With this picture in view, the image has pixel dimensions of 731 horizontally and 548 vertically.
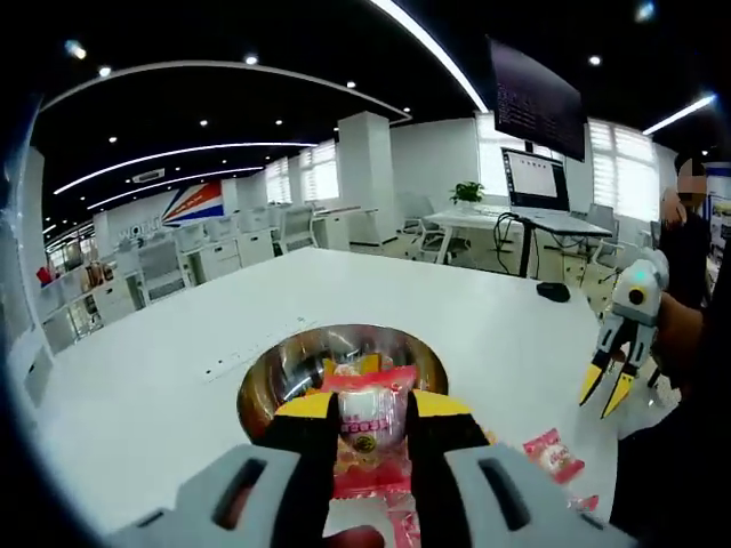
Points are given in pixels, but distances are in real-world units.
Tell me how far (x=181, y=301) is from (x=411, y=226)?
315.4 centimetres

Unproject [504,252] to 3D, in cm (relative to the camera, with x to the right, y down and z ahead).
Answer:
(209.5, -40.7, 345.3)

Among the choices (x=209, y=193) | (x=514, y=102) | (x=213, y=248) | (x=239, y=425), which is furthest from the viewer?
(x=209, y=193)

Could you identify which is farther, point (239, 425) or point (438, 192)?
point (438, 192)

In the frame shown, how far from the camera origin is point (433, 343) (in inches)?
15.41

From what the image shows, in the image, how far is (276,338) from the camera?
1.419 feet

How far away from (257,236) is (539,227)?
92.44 inches

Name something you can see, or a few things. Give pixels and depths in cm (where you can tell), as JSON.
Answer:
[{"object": "red marshmallow", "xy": [554, 453]}, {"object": "steel bowl", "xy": [260, 383], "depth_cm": 20.9}, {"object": "monitor", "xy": [535, 177], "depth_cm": 70.1}, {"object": "red-wrapped marshmallow", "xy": [368, 425], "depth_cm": 9.2}]

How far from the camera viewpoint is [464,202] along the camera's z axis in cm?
260.0

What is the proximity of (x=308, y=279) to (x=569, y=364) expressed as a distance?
71.4 cm

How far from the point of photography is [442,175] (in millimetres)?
4388

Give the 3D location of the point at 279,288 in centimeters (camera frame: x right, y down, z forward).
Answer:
(-28.1, 3.0, 68.1)

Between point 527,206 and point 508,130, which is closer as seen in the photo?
point 508,130

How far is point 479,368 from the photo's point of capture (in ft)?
1.040

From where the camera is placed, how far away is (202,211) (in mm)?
5745

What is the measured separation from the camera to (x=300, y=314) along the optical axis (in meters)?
0.524

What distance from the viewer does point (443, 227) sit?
240.8 centimetres

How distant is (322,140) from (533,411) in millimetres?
6304
